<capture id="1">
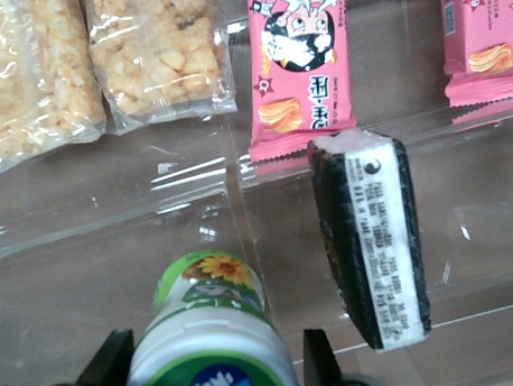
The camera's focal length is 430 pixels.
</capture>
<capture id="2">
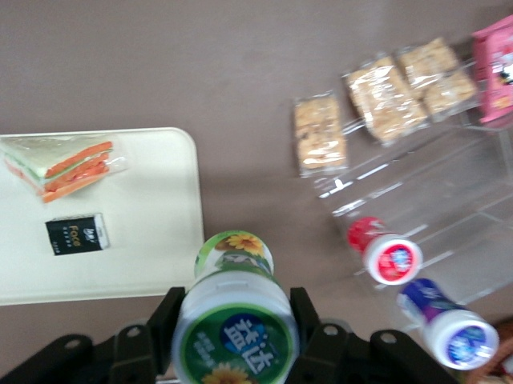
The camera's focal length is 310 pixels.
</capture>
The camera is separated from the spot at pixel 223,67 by 17 in.
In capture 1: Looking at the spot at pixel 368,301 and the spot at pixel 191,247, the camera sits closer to the spot at pixel 368,301.
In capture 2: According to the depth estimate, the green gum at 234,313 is 5 in from the camera.
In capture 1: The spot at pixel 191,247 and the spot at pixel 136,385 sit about 7 in from each other.
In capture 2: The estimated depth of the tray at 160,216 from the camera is 19 in.
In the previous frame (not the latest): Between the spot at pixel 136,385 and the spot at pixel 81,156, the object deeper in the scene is the spot at pixel 81,156.
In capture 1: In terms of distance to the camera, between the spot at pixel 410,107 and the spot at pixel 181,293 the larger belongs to the spot at pixel 410,107.
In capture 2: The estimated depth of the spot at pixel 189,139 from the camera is 18 in.
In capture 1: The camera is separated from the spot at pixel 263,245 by 11 in.
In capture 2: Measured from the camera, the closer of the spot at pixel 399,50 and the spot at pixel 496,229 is the spot at pixel 399,50.
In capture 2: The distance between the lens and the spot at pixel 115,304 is 20 in.
